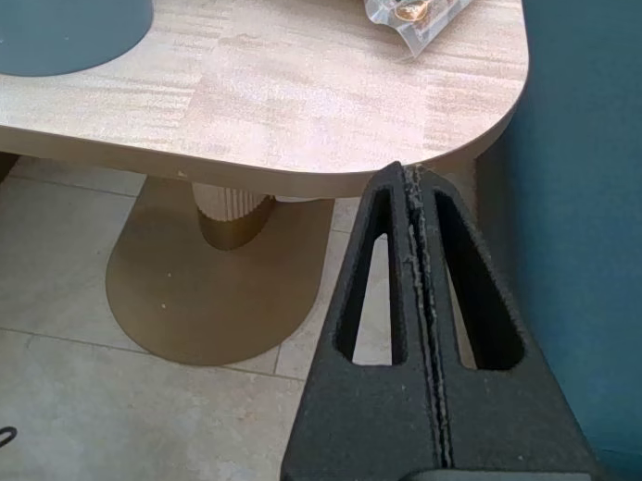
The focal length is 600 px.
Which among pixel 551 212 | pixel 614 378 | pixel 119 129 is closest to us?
pixel 119 129

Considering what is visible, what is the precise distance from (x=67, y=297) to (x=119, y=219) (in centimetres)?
17.9

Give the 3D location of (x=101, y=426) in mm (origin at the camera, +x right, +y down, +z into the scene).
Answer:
(-332, 282, 937)

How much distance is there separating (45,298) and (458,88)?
3.003 feet

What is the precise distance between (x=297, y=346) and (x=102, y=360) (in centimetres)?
31.7

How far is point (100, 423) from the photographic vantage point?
0.939 meters

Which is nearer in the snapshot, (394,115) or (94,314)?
(394,115)

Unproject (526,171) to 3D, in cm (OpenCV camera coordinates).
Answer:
(26.5, -8.9, 75.4)

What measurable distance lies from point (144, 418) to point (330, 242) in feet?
1.465

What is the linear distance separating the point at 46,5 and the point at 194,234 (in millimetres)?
844

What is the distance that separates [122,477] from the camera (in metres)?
0.896

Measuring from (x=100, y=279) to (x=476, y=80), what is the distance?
884mm

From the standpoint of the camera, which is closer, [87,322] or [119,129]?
[119,129]

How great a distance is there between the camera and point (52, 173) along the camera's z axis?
122.7cm

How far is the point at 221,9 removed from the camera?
0.387 m

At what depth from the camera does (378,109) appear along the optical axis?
13.36 inches

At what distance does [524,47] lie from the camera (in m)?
0.390

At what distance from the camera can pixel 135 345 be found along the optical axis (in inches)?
39.94

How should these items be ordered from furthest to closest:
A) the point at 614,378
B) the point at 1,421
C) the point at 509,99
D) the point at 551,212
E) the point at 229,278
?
the point at 229,278
the point at 1,421
the point at 551,212
the point at 614,378
the point at 509,99

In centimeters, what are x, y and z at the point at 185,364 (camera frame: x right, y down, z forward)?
(-21.9, 20.2, 99.8)

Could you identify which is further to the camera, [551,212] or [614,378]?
[551,212]

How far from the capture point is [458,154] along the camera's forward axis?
32.9 cm

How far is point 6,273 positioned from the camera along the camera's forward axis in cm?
108.1
